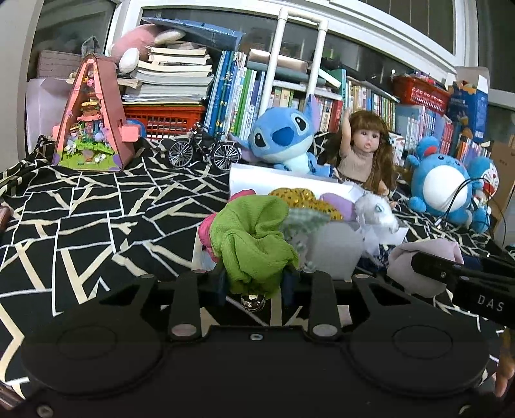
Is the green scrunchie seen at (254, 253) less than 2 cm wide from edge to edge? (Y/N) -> N.
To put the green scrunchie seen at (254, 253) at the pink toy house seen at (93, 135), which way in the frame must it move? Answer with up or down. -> Up.
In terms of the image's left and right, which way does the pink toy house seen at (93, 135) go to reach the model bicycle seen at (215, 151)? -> Right.
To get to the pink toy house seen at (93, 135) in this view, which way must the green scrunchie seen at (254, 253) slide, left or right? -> Left.
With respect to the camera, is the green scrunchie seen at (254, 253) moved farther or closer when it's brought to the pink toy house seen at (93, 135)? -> Farther.
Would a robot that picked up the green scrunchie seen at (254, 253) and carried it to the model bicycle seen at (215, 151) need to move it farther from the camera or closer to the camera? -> Farther.
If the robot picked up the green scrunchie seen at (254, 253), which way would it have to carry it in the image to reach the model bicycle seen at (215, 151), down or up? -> Up.
